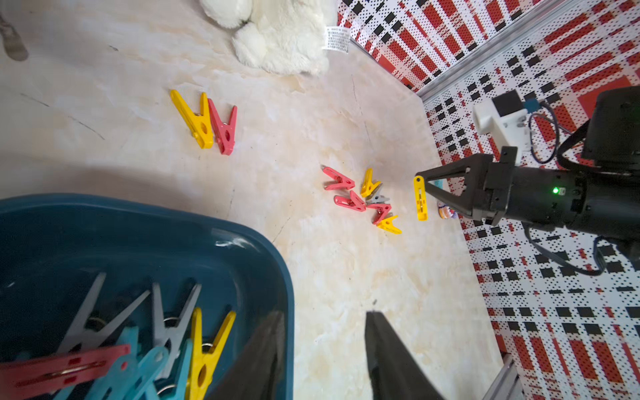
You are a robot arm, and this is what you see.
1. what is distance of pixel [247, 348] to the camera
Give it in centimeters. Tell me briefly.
Close to 7.3 cm.
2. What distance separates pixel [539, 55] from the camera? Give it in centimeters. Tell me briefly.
About 56.2 cm from the camera.
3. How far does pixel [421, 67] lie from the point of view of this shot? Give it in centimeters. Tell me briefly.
I'd say 67.6 cm.
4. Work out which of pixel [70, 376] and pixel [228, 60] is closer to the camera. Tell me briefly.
Pixel [70, 376], by the look of it.
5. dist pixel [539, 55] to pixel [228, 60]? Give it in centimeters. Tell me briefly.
approx 74.1 cm
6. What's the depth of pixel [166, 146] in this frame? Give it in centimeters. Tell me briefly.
Maybe 19.5 cm.
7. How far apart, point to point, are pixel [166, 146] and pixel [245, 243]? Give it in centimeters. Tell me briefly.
My estimate is 11.6 cm.
